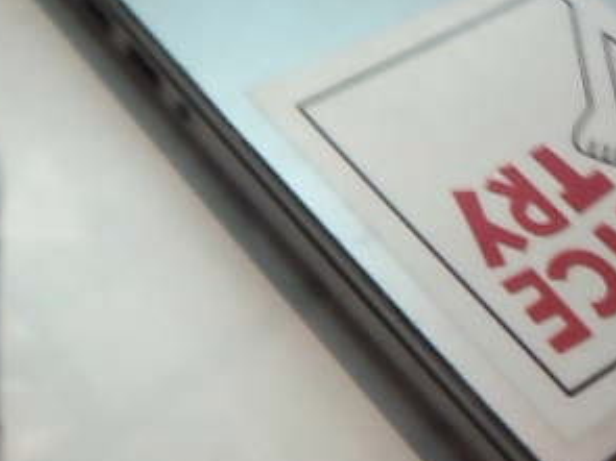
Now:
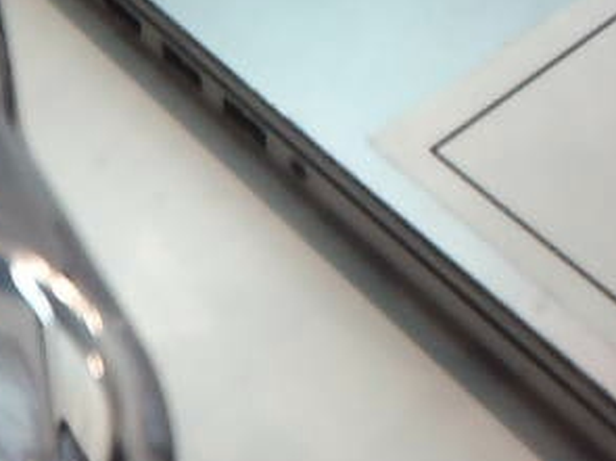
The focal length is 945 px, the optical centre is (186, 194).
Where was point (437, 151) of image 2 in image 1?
[302, 108]
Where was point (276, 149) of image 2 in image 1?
[168, 93]
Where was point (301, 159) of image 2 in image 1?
[187, 103]
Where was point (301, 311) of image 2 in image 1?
[167, 232]
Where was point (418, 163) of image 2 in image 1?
[284, 116]
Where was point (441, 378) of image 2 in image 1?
[277, 301]
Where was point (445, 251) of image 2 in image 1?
[292, 187]
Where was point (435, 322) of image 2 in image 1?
[281, 255]
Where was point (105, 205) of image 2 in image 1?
[8, 123]
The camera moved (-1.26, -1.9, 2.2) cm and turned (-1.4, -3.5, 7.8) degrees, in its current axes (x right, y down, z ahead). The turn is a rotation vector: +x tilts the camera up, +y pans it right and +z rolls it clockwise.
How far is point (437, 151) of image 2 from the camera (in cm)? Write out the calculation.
Match in image 1: (302, 108)
Lens distortion: small
Corrected for the turn = (302, 108) rotated by (1.4, 3.5, -7.8) degrees = (347, 65)
Parallax in x = 347 - 437 = -90 px
Pixels from centre = 347 - 186 = 161 px
Depth = (focal length * move right - pixels from centre * move ahead) / parallax = (945 * (-1.26) - 161 * 2.2) / (-90) = (-1190.7 - 354.2) / (-90) = -1544.9 / (-90) = 17.2 cm
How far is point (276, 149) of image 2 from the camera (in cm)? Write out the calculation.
Match in image 1: (168, 93)
Lens distortion: small
Corrected for the turn = (168, 93) rotated by (1.4, 3.5, -7.8) degrees = (210, 69)
Parallax in y = 69 - 149 = -80 px
Pixels from centre = 69 - 194 = -125 px
Depth = (focal length * move down - pixels from centre * move ahead) / parallax = (945 * (-1.9) - (-125) * 2.2) / (-80) = (-1795.5 - (-275)) / (-80) = -1520.5 / (-80) = 19.0 cm
